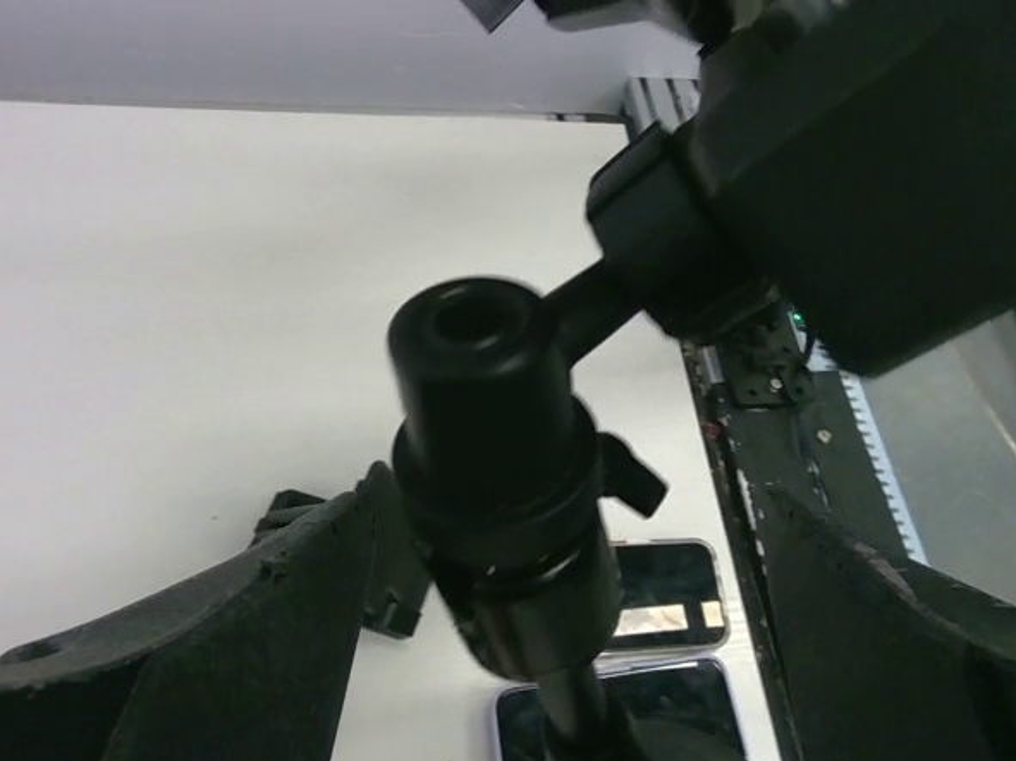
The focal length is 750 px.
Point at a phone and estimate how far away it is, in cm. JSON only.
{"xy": [673, 617], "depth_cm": 48.3}
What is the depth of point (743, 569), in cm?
53.0
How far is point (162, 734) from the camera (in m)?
0.064
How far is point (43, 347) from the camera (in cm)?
51.9
